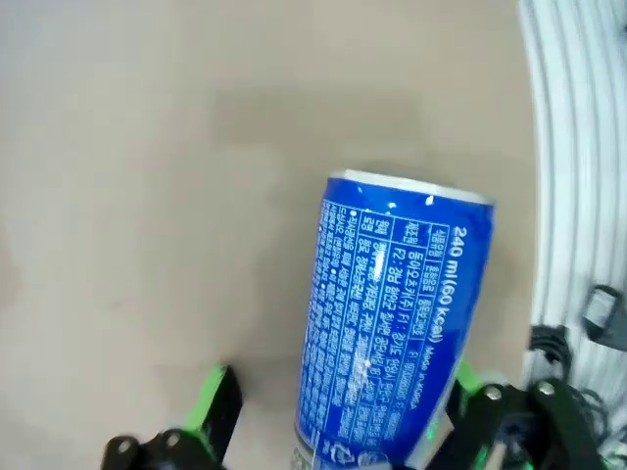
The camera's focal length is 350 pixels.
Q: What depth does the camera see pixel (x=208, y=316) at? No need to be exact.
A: 15 centimeters
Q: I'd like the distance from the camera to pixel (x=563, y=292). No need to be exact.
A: 29 centimeters
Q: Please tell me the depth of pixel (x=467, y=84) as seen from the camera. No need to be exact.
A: 13 centimeters
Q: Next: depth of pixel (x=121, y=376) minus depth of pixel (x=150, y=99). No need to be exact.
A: 3 centimeters
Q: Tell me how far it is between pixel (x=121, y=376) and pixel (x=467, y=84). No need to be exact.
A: 21 centimeters
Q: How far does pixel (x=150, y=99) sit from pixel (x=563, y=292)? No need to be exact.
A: 37 centimeters
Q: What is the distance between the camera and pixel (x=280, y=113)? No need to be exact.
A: 13 centimeters
